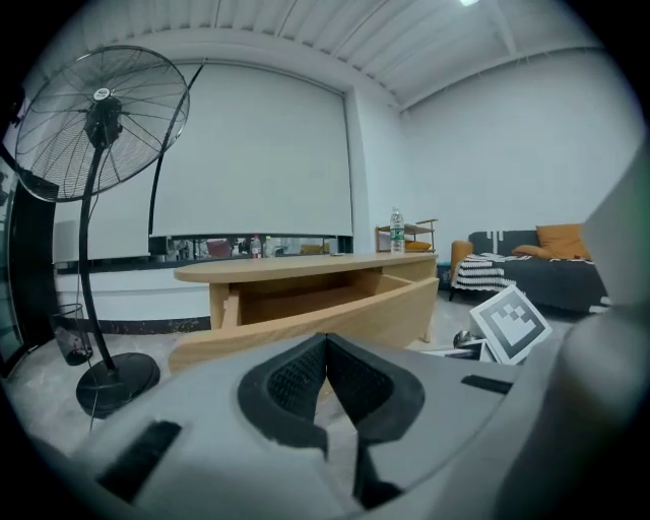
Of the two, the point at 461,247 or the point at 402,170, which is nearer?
the point at 461,247

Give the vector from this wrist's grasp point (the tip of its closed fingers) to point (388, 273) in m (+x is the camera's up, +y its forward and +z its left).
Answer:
(0.013, 0.292, -0.161)

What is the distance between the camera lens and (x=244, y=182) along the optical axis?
103.9 cm

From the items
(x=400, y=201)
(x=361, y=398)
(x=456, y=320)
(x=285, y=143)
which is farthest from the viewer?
(x=400, y=201)

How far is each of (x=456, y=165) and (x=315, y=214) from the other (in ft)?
6.314

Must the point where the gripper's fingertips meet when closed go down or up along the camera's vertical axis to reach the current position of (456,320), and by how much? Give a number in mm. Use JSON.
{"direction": "down", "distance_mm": 387}

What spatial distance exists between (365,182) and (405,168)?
889 millimetres

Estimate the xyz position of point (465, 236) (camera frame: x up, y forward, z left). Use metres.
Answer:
(0.276, 1.471, -1.681)

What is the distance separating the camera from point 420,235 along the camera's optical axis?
1.885 meters

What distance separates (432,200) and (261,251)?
215.4cm

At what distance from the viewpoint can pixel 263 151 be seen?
1.090m

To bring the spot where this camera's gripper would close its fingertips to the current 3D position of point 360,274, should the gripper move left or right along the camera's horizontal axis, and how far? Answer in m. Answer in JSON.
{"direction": "right", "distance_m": 0.087}

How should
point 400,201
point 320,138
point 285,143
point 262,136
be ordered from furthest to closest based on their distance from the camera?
point 400,201
point 320,138
point 285,143
point 262,136

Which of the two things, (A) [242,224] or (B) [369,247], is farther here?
(B) [369,247]

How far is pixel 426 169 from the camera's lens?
1.752 meters

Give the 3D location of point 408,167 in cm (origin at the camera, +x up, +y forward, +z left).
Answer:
(128.5, 180.4, -114.7)

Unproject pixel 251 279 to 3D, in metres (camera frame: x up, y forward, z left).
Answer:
(-0.032, 0.217, 0.113)

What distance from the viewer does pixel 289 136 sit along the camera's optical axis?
119.2 cm

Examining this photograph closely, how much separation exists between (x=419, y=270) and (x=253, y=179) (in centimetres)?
127.4

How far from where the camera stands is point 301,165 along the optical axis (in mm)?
1268

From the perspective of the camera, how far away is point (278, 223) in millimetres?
1199

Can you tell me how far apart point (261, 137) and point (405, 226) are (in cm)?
152.9

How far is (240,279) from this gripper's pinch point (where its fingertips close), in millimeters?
171

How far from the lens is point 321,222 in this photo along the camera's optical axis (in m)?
1.403

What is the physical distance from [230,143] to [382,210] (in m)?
1.534

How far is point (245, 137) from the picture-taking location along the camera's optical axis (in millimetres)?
996

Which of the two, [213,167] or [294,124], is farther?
[294,124]
